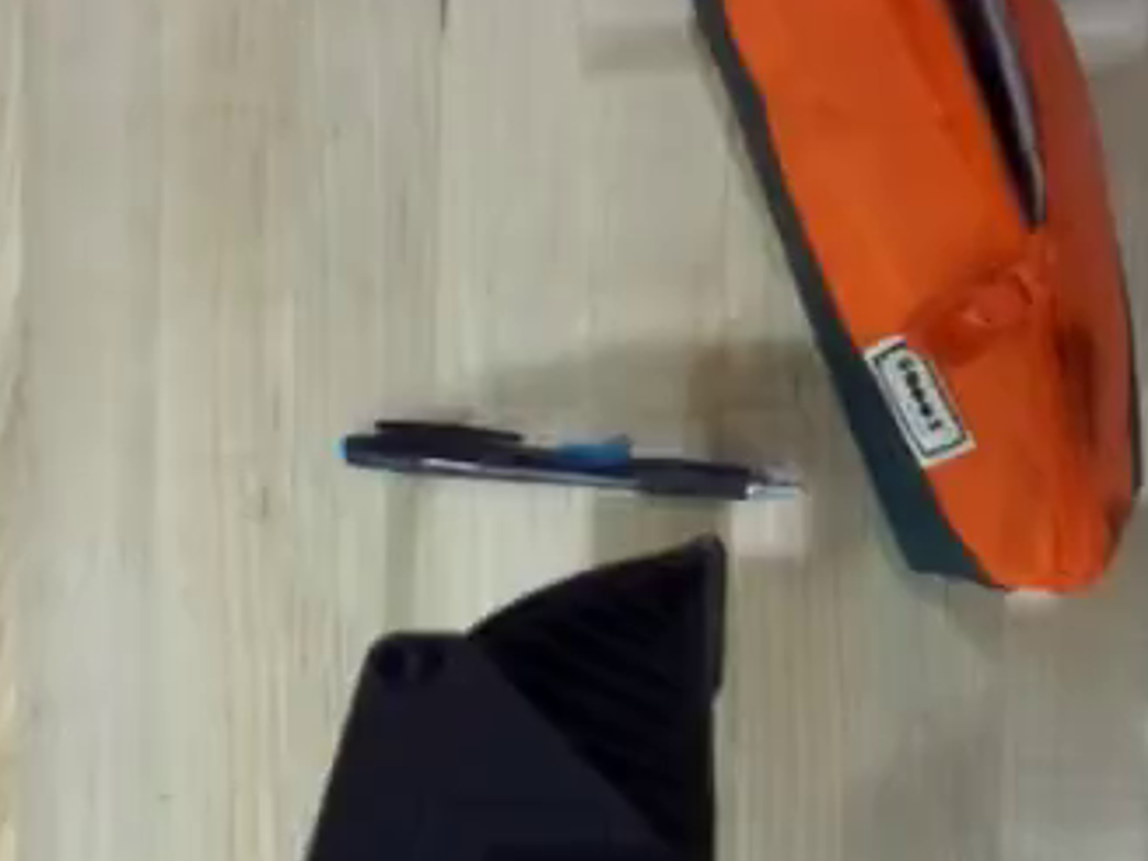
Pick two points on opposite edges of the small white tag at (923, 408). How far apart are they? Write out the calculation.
Real size: about 3.7 cm
Edge pixels: (889, 338), (948, 457)
Size in the image = sqrt((948 - 889)^2 + (457 - 338)^2) = 133 px
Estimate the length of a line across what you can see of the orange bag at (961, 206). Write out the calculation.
Real size: about 9.4 cm
Edge pixels: (794, 266), (1097, 158)
Size in the image = sqrt((1097 - 794)^2 + (266 - 158)^2) = 322 px
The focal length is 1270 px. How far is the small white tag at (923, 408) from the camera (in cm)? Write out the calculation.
Depth = focal length * real size / size in the image = 1270 * 3.7 / 133 = 35.3 cm
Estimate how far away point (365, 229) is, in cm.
40.7
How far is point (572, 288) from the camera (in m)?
0.403
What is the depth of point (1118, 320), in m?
0.335
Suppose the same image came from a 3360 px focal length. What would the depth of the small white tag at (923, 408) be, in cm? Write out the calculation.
Depth = focal length * real size / size in the image = 3360 * 3.7 / 133 = 93.5 cm
